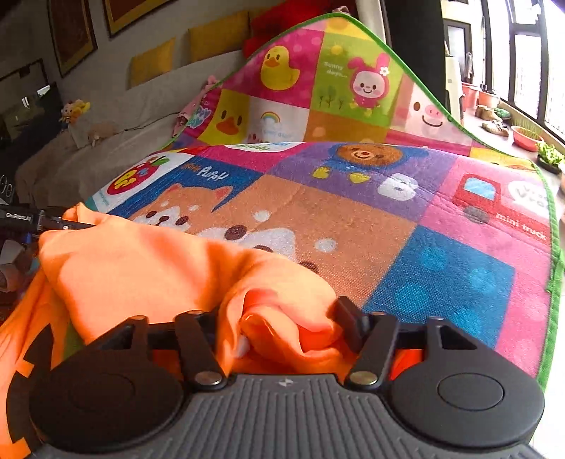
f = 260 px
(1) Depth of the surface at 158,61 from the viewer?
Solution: Approx. 121.6 centimeters
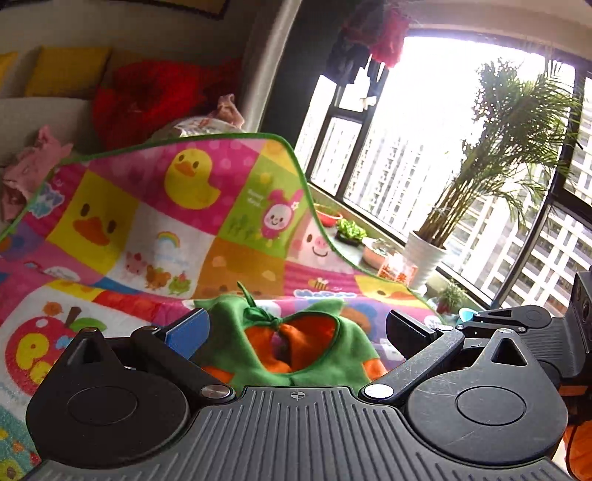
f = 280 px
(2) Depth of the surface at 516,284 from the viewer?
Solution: Approx. 152.8 centimeters
